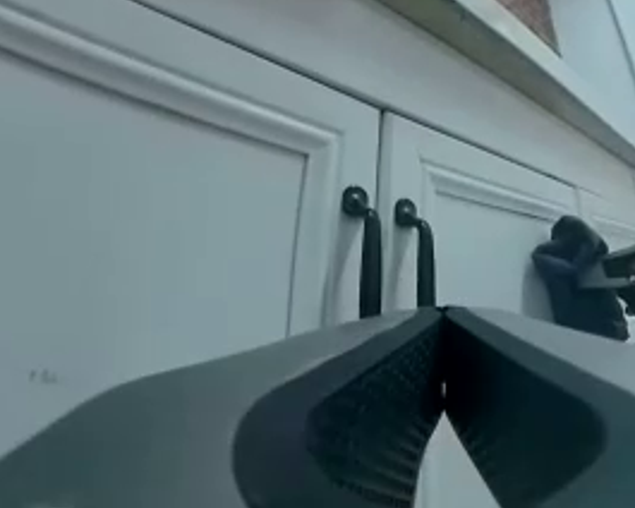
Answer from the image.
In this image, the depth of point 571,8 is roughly 1302 millimetres.
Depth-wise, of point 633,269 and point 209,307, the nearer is point 209,307.
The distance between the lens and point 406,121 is 242 millimetres.
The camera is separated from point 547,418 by 70 millimetres.
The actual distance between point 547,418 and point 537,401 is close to 4 millimetres.
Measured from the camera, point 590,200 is 380 millimetres away.
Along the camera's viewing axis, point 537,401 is 72 millimetres out.
